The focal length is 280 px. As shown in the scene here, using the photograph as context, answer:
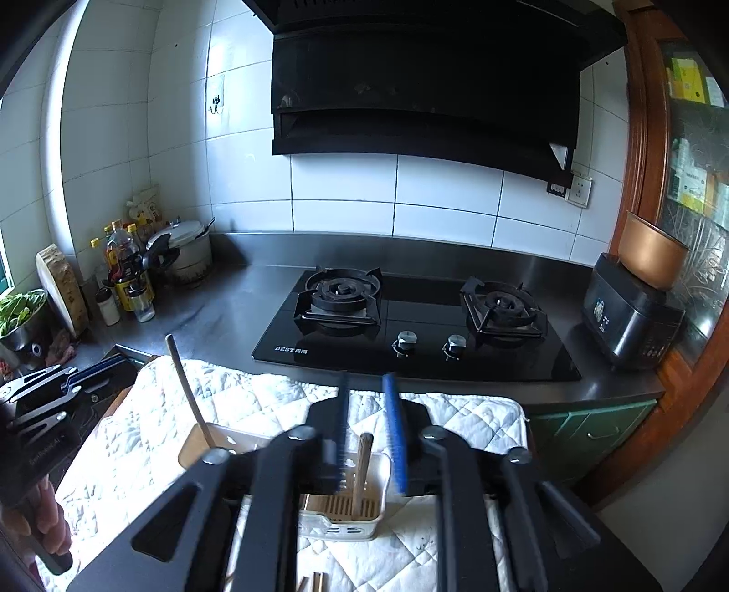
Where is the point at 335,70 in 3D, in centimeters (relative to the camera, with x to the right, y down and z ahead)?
(-7.4, -62.9, 53.3)

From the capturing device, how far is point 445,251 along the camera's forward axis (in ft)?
2.79

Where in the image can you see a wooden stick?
[362, 469]

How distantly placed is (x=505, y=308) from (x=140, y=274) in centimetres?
101.4

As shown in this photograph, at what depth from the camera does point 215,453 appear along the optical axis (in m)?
0.06

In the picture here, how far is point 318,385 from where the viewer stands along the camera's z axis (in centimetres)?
50.5

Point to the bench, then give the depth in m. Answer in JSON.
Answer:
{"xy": [214, 314], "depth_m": 0.682}

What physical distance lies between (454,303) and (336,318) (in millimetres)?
336

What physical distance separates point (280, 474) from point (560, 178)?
36.78 inches

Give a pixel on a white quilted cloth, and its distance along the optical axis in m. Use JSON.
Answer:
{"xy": [456, 419], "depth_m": 0.410}

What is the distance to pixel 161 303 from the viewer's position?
28.27 inches

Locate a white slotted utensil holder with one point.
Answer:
[346,510]

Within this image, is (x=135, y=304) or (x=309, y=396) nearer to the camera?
(x=309, y=396)

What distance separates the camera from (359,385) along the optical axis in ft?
1.67

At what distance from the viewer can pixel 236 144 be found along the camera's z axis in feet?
2.45

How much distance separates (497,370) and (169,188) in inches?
49.40

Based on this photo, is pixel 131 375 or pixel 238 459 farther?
pixel 131 375

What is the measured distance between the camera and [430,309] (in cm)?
73.1

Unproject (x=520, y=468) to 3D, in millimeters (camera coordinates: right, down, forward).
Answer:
(44, 44, 60)

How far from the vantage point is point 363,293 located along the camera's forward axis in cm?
68.7

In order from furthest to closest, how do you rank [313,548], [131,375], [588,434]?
[588,434]
[313,548]
[131,375]
